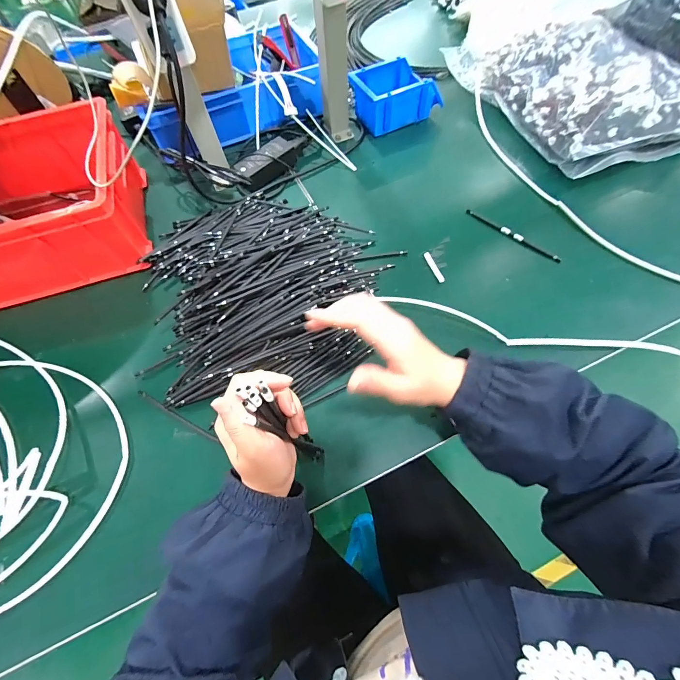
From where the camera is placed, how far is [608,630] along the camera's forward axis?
0.665 ft

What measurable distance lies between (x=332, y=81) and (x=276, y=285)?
16.17 inches

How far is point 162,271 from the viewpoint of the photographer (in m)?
0.521

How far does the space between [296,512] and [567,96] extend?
29.15 inches

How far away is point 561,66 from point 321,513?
1144 mm

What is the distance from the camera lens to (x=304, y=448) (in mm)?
374

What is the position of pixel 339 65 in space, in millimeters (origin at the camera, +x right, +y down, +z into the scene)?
(-1, -452, 580)

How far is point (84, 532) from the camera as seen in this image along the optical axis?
0.365m

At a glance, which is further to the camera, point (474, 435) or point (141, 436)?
point (141, 436)

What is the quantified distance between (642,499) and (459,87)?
2.565 feet

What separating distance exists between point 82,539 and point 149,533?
6.9 cm

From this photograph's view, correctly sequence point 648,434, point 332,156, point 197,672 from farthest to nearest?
point 332,156 → point 648,434 → point 197,672

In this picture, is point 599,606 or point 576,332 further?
point 576,332

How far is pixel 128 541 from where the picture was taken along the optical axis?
36.5 cm

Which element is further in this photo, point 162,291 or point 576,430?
point 162,291

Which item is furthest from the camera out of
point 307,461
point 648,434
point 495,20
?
point 495,20

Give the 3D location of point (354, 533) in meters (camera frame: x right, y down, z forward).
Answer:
(0.040, 0.540, 0.931)

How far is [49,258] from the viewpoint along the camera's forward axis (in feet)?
1.593

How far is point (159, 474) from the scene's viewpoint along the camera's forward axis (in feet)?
1.295

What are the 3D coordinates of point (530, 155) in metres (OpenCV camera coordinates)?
(0.334, -0.323, 0.614)

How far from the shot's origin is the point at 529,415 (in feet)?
0.978

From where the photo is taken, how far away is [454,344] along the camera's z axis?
1.433ft

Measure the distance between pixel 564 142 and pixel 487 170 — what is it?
0.117 m
